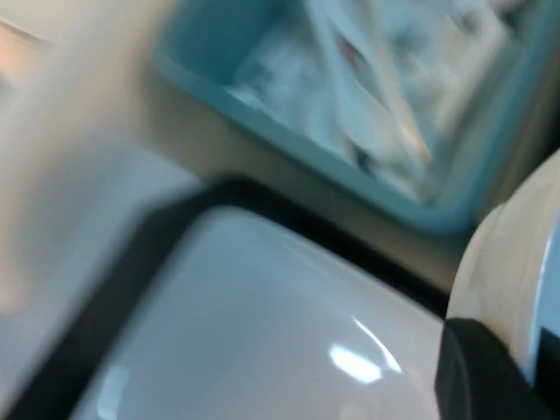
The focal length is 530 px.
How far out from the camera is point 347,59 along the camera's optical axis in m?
0.41

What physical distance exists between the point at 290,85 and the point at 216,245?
0.14 meters

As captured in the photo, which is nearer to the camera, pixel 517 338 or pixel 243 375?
pixel 517 338

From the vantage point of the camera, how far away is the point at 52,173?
1.142ft

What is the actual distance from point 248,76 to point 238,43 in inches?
1.07

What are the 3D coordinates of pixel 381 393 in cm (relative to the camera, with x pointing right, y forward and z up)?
(6.9, 35.7, -12.5)

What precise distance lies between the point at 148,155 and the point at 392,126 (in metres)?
0.19

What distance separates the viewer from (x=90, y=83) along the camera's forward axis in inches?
13.12

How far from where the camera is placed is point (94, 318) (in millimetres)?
370

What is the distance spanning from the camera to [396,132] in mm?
385

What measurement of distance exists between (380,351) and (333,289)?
0.177ft

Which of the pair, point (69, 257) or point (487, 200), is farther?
point (69, 257)

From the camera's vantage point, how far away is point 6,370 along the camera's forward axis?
1.256 ft

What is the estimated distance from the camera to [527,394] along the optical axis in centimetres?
8.4

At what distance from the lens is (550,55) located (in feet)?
1.12

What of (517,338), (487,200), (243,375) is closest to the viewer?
(517,338)

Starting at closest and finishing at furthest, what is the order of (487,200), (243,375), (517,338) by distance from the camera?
(517,338), (487,200), (243,375)

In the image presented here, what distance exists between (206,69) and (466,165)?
0.20 m

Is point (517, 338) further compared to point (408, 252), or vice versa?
point (408, 252)

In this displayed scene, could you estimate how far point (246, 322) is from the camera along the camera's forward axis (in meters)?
0.38

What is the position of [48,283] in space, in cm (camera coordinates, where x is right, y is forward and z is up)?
(-17.3, 40.3, -5.5)

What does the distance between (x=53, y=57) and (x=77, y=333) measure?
0.18 meters

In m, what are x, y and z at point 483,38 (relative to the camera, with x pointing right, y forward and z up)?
(0.147, 0.382, 0.124)
